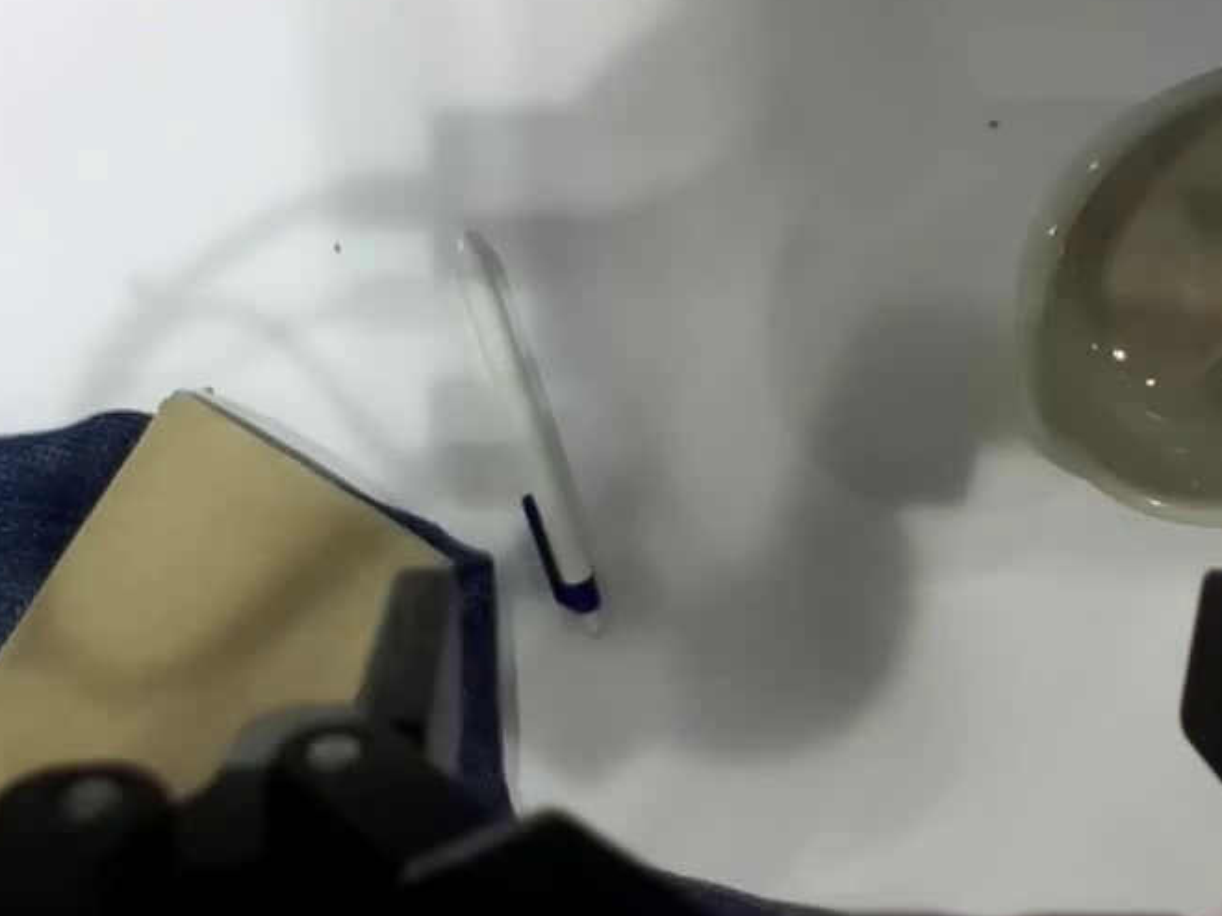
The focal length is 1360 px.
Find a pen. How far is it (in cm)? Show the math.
Location: (547, 505)
Edges: (475, 235), (585, 628)
Apparent size = √((585 - 475)² + (628 - 235)²) = 408 px
True size ≈ 13.7 cm
Depth = focal length · true size / apparent size = 1360 · 13.7 / 408 = 45.7 cm
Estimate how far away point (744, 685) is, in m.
0.471
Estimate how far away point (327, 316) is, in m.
0.420
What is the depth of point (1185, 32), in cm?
39.9
